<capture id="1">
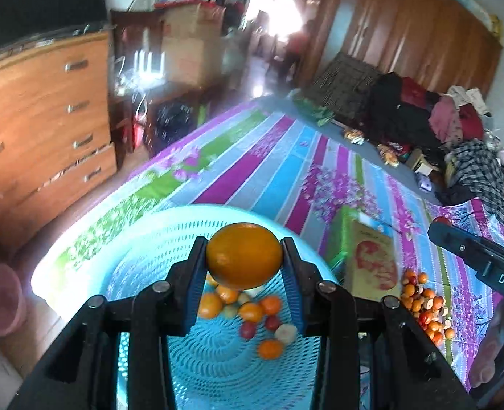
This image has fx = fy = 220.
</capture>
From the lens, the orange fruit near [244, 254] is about 4 in away.
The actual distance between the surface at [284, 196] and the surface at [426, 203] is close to 36 in.
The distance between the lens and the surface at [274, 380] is 10 in.
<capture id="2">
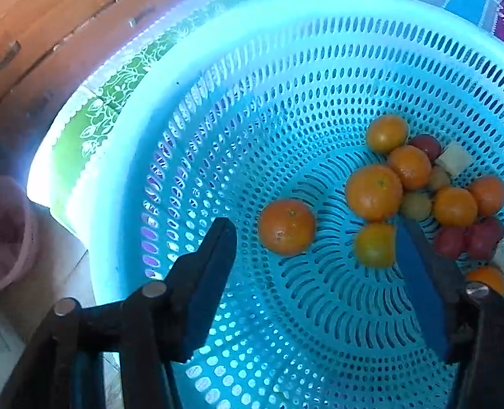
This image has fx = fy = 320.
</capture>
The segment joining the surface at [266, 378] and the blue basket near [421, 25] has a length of 11 in.
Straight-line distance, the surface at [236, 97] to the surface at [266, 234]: 4 in.
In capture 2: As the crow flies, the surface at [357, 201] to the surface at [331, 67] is 4 in.
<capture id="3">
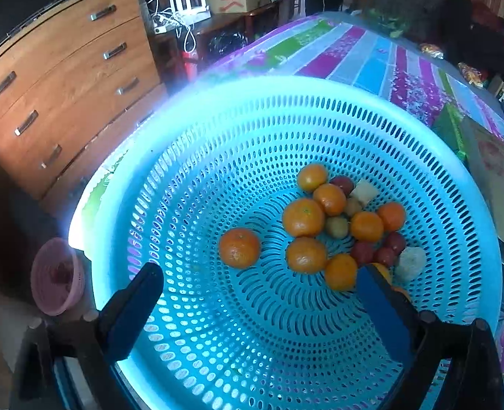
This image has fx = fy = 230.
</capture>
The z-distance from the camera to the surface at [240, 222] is 10 in.
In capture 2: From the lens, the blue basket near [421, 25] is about 8 in away.
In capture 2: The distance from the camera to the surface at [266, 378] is 7 in.
